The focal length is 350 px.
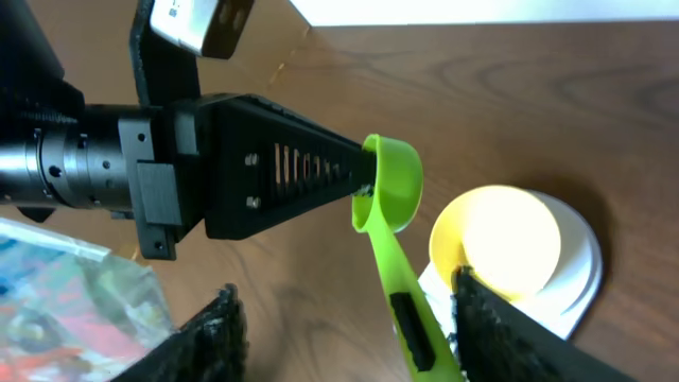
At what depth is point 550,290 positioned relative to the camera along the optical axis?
0.317m

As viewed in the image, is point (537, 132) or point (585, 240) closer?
point (585, 240)

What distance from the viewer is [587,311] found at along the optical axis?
32.5cm

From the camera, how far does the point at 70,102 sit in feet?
0.545

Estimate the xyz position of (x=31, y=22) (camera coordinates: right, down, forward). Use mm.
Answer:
(-131, -71, 147)

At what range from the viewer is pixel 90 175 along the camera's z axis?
0.157m

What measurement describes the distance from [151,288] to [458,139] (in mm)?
925

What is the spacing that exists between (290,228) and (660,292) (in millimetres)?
506

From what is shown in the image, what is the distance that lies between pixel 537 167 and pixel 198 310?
2.175ft

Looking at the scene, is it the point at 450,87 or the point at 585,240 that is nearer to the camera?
the point at 585,240

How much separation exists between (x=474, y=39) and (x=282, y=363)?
60.1 cm

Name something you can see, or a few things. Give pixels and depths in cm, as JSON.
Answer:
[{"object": "crinkled printed plastic bag", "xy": [64, 297], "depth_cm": 85.8}]

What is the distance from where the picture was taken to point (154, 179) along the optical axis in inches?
5.27

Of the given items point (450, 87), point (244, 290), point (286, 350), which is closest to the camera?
point (286, 350)

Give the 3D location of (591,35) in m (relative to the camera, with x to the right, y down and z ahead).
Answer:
(0.334, -0.201, 0.446)

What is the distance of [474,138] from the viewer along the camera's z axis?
0.486 metres

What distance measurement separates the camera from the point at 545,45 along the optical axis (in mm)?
483

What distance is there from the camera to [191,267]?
79.4 centimetres
